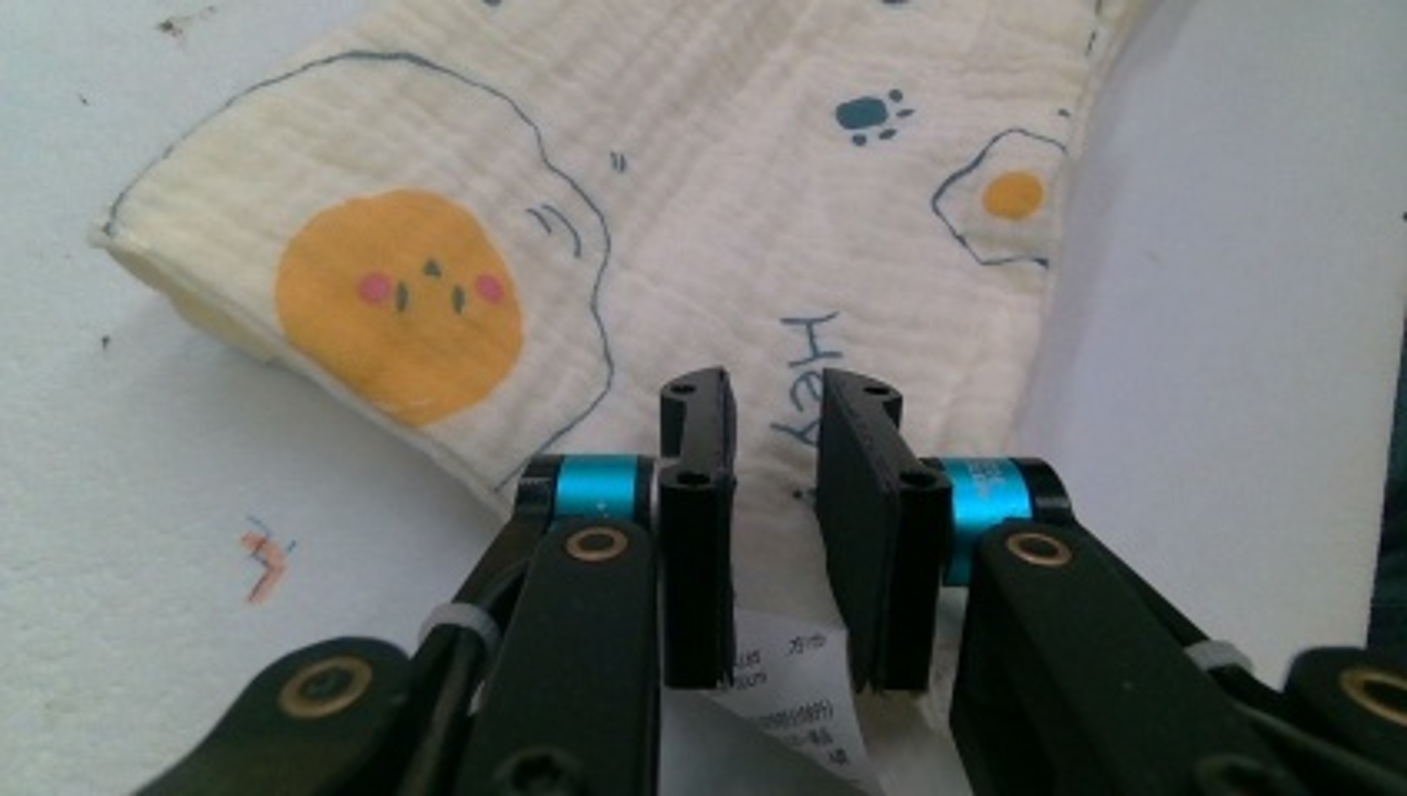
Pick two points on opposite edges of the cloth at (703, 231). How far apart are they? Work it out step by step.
True size ≈ 13.9 cm
Edge pixels: (244, 93), (1035, 332)
Apparent size = √((1035 − 244)² + (332 − 93)²) = 826 px
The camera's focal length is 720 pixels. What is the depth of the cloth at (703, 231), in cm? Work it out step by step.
Depth = focal length × true size ÷ apparent size = 720 × 13.9 ÷ 826 = 12.1 cm
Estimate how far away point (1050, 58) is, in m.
0.162
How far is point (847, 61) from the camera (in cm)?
16.1
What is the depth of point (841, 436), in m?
0.087
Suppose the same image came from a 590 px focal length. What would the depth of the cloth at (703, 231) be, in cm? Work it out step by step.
Depth = focal length × true size ÷ apparent size = 590 × 13.9 ÷ 826 = 9.9 cm
